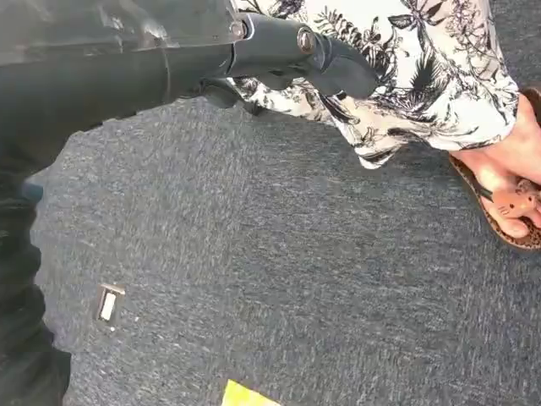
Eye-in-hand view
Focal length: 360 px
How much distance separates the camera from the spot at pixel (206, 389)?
I'd say 73.1 cm.
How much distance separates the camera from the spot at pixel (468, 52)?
I'd say 38.2 cm.
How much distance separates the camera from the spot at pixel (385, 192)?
I'd say 61.2 cm.
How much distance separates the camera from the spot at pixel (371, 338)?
I'd say 56.4 cm.
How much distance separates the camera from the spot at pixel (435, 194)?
I'd say 56.2 cm.
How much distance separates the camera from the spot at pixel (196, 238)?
I'd say 84.9 cm.
